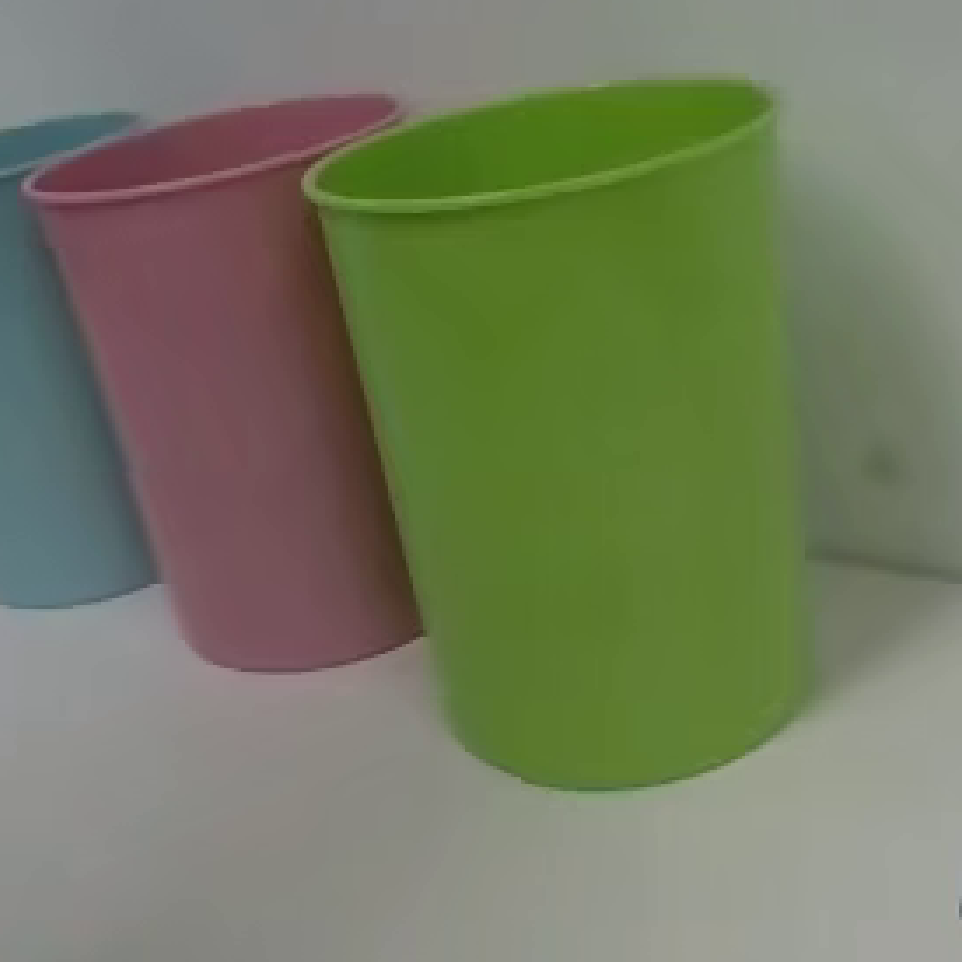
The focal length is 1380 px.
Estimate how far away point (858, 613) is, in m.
0.58
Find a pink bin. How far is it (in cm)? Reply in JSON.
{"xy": [204, 299], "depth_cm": 53.3}
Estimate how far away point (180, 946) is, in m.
0.47
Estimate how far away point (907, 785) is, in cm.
47.1
